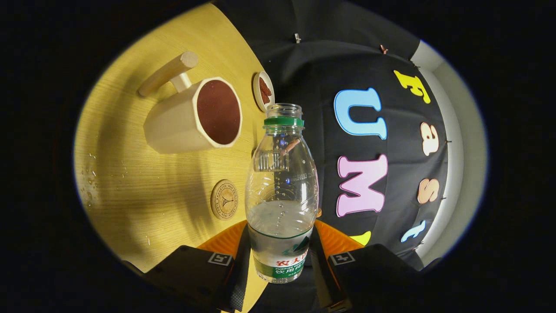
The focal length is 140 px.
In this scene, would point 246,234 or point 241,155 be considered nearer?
point 246,234

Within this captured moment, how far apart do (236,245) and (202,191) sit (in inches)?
6.47

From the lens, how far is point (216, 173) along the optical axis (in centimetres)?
26.6

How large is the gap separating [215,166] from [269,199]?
21.3cm

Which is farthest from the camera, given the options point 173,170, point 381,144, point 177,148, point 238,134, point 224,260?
point 381,144

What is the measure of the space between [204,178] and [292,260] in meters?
0.209

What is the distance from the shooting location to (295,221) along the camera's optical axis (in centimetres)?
9.6

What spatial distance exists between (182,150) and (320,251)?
0.137 metres

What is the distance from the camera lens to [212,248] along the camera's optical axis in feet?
0.253

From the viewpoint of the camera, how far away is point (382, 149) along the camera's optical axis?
1.974 feet

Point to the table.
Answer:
(130, 182)

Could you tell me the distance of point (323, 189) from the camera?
2.172 ft

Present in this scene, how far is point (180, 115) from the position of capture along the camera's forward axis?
0.067m

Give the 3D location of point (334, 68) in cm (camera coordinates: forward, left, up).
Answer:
(62.7, -31.1, 63.4)

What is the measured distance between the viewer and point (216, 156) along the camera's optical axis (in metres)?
0.273

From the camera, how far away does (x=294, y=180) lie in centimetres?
9.5

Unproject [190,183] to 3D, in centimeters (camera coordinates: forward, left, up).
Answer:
(19.3, 14.7, -4.0)

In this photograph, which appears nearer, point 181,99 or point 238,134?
point 181,99
